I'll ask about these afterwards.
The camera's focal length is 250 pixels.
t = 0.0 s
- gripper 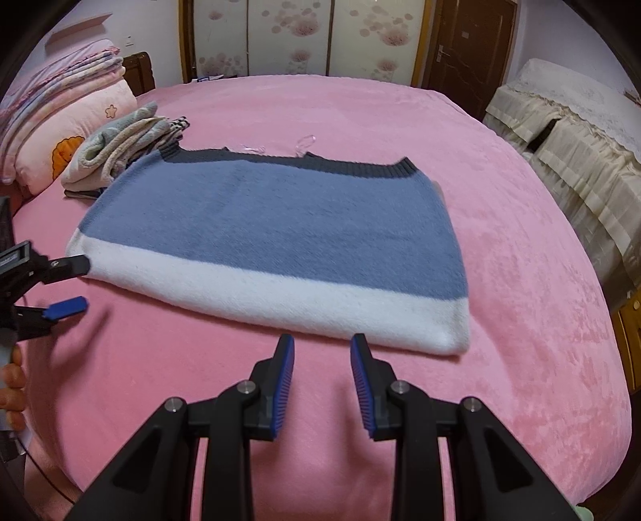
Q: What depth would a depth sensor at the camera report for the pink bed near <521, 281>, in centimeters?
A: 20.9 cm.
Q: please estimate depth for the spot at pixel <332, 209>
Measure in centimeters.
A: 22.6 cm.
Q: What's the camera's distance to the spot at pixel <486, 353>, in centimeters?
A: 16.8 cm.
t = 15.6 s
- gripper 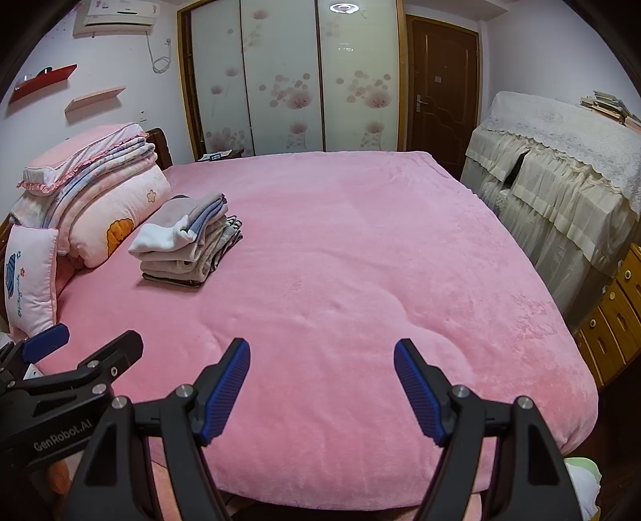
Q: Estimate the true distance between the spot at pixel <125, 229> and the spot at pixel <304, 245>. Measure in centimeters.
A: 79.0 cm.
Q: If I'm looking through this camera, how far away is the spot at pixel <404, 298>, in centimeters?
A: 47.9 cm.
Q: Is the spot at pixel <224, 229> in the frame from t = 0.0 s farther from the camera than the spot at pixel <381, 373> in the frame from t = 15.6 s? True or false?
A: False.
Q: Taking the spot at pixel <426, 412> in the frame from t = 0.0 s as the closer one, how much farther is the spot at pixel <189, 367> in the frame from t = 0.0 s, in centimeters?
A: 8.6 cm.
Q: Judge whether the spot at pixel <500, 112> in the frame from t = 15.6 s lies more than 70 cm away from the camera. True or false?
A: True.
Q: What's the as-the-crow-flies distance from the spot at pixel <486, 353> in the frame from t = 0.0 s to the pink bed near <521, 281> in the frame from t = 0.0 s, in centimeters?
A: 11.1 cm.
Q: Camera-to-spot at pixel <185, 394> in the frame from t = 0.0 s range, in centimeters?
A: 13.9 cm.
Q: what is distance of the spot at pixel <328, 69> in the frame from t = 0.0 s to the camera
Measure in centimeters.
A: 145.1 cm.
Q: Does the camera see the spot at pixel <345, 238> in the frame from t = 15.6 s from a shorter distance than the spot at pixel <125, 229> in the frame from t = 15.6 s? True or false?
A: True.
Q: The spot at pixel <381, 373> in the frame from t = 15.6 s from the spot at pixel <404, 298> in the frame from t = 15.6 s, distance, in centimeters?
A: 17.6 cm.
